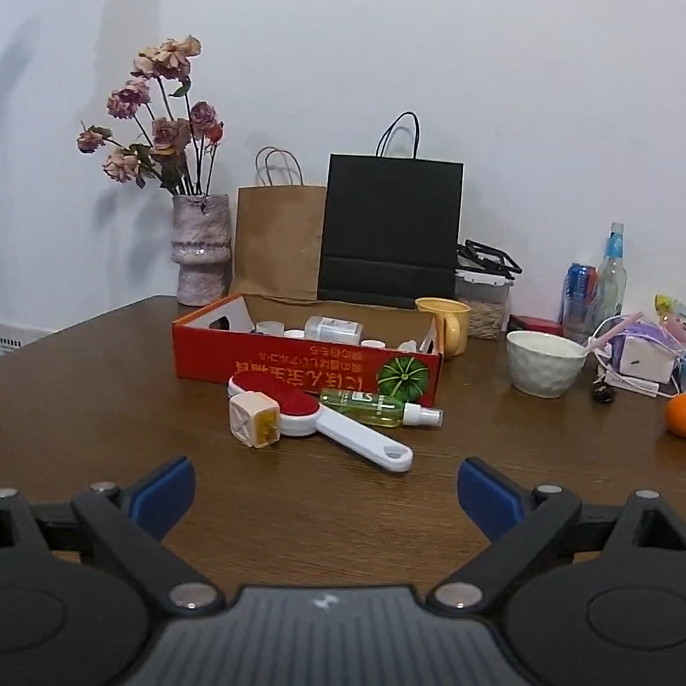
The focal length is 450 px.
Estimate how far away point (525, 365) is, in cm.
56.3
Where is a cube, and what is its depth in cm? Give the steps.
Location: (256, 419)
Opposite edges: (255, 392), (255, 448)
Size in pixels = 448 - 392 = 56 px
True size: about 5.5 cm
Depth = focal length * true size / size in pixels = 450 * 5.5 / 56 = 44.2 cm
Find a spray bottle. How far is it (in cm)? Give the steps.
Location: (379, 409)
Opposite edges: (320, 403), (441, 418)
Size in pixels = sqrt((441 - 320)^2 + (418 - 403)^2) = 122 px
True size: about 12.7 cm
Depth = focal length * true size / size in pixels = 450 * 12.7 / 122 = 46.8 cm
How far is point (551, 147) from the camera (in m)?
0.784
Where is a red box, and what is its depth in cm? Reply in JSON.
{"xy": [306, 364], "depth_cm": 52.3}
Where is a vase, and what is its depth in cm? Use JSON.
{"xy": [201, 248], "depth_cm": 90.4}
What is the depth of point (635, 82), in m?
0.678
